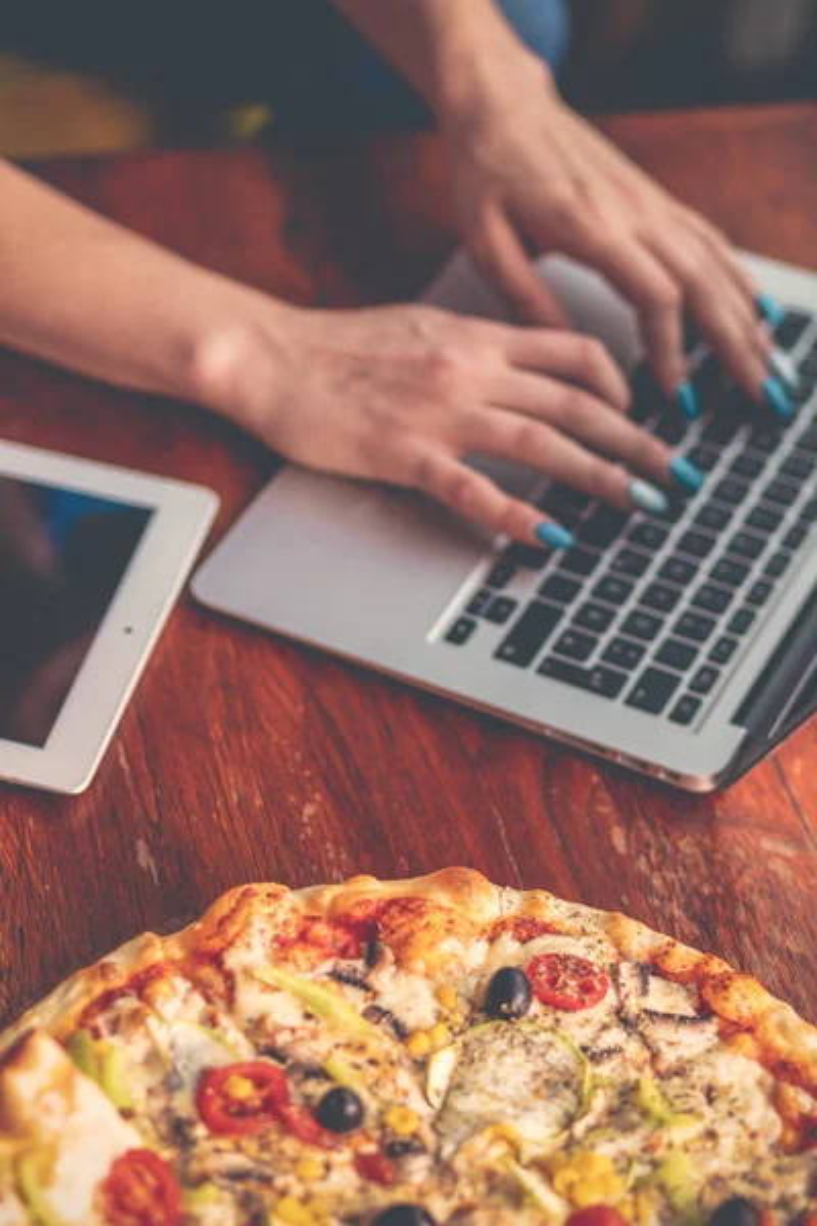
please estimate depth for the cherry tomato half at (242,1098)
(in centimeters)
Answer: 60.6
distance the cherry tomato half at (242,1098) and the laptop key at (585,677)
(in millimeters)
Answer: 196
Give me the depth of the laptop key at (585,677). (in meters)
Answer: 0.728
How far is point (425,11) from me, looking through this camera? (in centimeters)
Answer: 91.6
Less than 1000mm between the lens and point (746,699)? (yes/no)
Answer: yes
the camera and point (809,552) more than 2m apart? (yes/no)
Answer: no
